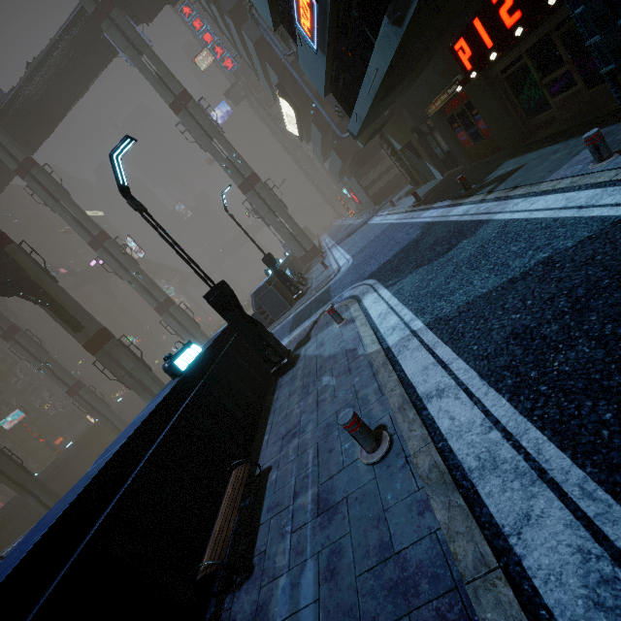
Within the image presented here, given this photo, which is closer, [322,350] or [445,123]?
[322,350]

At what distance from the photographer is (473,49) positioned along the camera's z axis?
8406 mm

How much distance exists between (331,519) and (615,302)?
3.70 m

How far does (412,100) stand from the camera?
13.2 metres

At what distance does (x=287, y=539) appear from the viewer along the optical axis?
363 centimetres

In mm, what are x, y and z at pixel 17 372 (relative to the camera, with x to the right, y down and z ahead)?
(-54087, 11392, 57406)

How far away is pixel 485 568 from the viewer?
2121 mm

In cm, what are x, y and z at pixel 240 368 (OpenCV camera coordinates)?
(-181, 148, 798)

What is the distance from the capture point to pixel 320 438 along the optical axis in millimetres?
4844

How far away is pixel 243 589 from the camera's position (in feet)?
11.5

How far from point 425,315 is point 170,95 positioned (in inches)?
1302

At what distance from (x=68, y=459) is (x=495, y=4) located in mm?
58408

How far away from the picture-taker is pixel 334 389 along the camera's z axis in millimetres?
5820

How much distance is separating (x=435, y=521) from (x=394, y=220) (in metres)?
15.3

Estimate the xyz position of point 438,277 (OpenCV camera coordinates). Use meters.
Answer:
(2.69, -0.69, 6.55)

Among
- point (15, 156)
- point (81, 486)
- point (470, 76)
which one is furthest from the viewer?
point (15, 156)

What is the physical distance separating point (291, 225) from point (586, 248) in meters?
28.4

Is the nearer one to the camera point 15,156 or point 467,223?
point 467,223

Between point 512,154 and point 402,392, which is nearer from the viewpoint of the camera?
point 402,392

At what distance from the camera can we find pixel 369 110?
9727 millimetres

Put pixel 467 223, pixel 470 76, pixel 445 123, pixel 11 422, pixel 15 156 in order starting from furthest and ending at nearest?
1. pixel 11 422
2. pixel 15 156
3. pixel 445 123
4. pixel 470 76
5. pixel 467 223

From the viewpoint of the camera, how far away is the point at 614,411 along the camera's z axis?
7.68 feet

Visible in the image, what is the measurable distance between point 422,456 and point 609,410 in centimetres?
159
